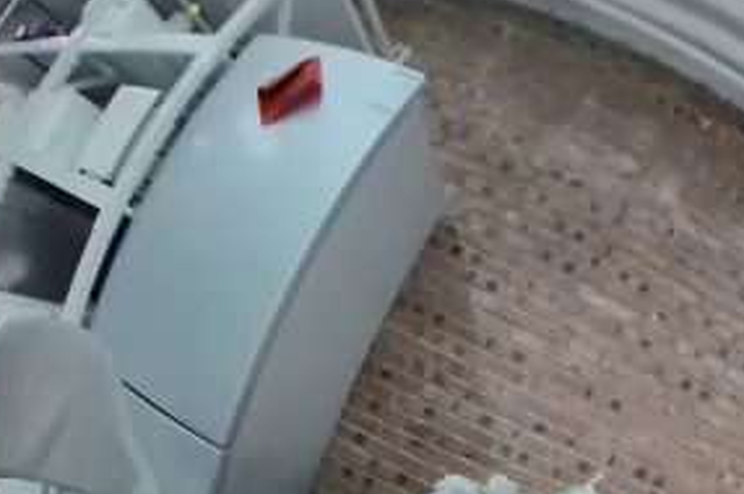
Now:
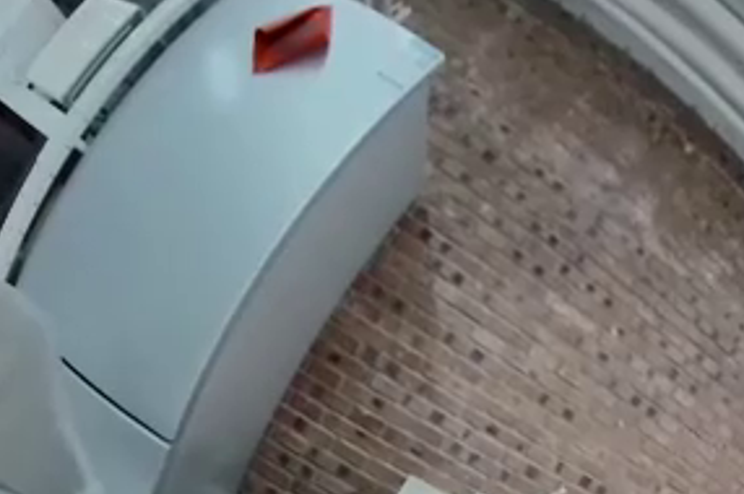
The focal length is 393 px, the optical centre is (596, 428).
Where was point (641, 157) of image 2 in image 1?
[657, 140]
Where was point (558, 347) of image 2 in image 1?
[597, 338]
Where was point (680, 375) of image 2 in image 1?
[731, 353]
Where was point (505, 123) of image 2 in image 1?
[517, 134]
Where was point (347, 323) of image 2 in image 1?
[393, 341]
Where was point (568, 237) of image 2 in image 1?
[594, 230]
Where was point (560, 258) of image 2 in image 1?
[589, 252]
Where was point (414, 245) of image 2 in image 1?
[448, 261]
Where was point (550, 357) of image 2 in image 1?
[590, 350]
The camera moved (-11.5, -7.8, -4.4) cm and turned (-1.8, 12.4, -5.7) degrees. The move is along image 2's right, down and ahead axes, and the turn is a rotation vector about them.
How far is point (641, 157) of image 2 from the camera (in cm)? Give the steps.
Match in image 1: (657, 140)
Lens distortion: too large to triangulate
Estimated depth ≈ 134.6 cm
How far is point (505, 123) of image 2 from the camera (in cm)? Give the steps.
Match in image 1: (517, 134)
Lens distortion: too large to triangulate
Estimated depth ≈ 115.1 cm
